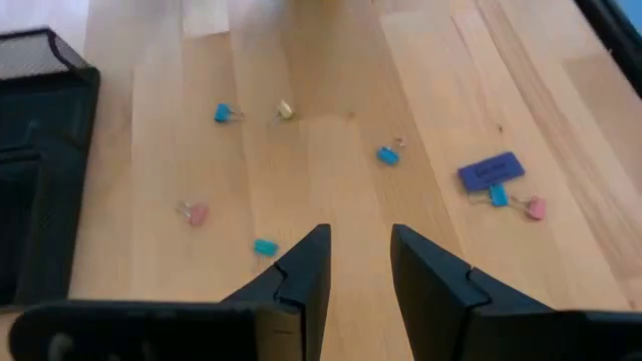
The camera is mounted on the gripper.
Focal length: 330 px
How far into the scene is the point at column 554, row 45, counting from the camera? Roughly is fine.
=> 29 cm.
Range to the point at column 62, row 261? Roughly is fine.
=> 23 cm.
Along the viewing direction, how far away is the point at column 366, row 72? Roughly is fine.
=> 29 cm.
Give the depth of the point at column 313, row 284 relative to the camera. Roughly is fine.
=> 7 cm.
Looking at this photo, what's the depth of the point at column 491, row 119? Roughly is fine.
=> 27 cm.
Quick one: depth of the point at column 591, row 40? Roughly is fine.
=> 29 cm.
What depth would a depth sensor at the camera report for the point at column 423, row 165? Roughly is fine.
=> 25 cm.
